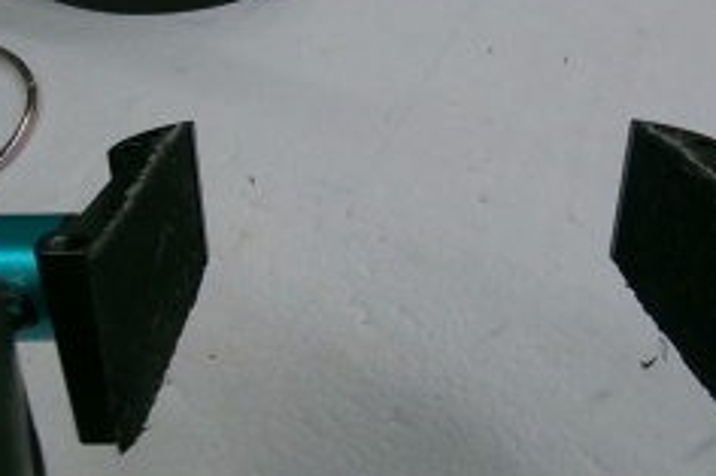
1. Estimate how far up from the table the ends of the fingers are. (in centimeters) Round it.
5
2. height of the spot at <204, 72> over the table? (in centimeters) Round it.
0
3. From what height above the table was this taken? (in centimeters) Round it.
14
